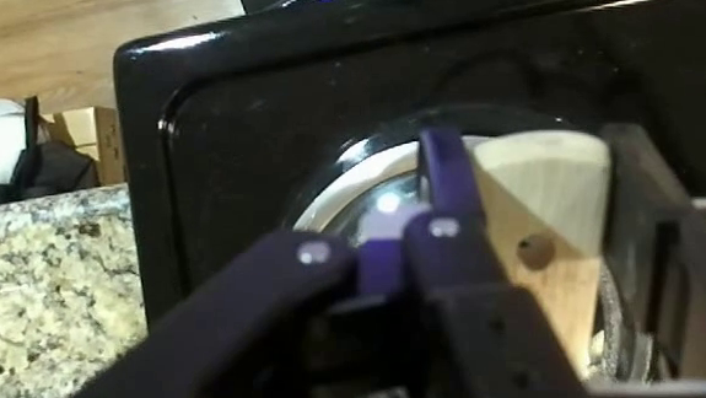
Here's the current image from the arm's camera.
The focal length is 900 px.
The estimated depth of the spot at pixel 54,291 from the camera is 48.5 centimeters.
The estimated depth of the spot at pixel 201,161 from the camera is 40.7 centimeters.
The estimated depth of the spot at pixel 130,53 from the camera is 40.8 centimeters.
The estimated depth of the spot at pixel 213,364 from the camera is 10.1 centimeters.
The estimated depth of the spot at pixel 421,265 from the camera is 12.0 centimeters.
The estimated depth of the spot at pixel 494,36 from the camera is 37.8 centimeters.
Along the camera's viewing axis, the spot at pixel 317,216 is 37.9 centimeters out.
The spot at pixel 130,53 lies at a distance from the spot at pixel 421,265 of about 31.7 centimeters.
